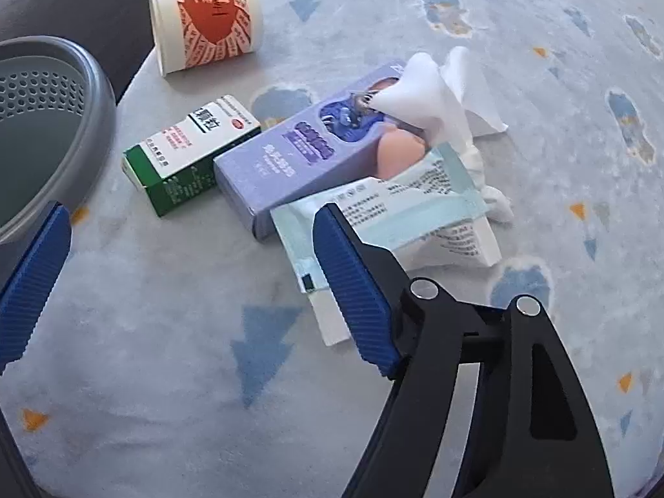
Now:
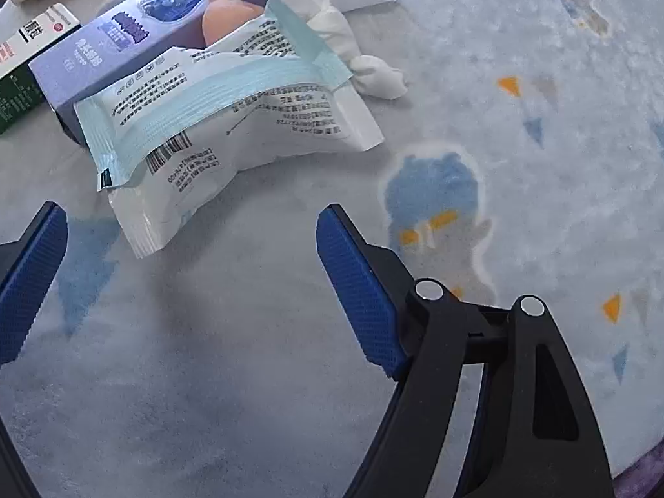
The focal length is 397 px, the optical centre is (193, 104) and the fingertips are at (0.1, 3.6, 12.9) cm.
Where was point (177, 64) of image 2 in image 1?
[376, 194]
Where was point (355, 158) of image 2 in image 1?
[477, 269]
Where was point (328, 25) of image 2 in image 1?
[473, 164]
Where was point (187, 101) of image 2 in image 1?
[389, 229]
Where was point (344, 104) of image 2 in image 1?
[480, 231]
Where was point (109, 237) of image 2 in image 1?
[286, 323]
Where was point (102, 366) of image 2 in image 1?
[278, 429]
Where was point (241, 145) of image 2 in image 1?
[412, 259]
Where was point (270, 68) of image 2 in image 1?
[443, 205]
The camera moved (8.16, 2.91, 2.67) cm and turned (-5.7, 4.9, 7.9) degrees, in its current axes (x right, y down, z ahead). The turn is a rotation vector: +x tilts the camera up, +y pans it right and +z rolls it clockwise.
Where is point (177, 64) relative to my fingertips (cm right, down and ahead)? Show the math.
Same point in image 1: (376, 194)
Lens distortion: too large to triangulate
Depth by eye ≈ 15.3 cm
Right of the camera = (x - centre x) · depth / focal length = (177 - 193) · 15.3 / 397 = -0.6 cm
Down from the camera = (y - centre y) · depth / focal length = (64 - 104) · 15.3 / 397 = -1.5 cm
Offset = (right, down, depth) - fingertips = (-0.6, -1.5, 15.3) - (0.1, 3.6, 12.9) = (-0.7, -5.1, 2.4) cm
Between the fingers? no
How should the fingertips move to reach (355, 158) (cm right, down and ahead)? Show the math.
Same point in image 1: (477, 269)
Lens distortion: too large to triangulate
Depth by eye ≈ 16.2 cm
Right of the camera ≈ 7.1 cm
Down from the camera ≈ 2.3 cm
Offset = (right, down, depth) - fingertips = (7.1, 2.3, 16.2) - (0.1, 3.6, 12.9) = (7.0, -1.3, 3.3) cm
Between the fingers? no
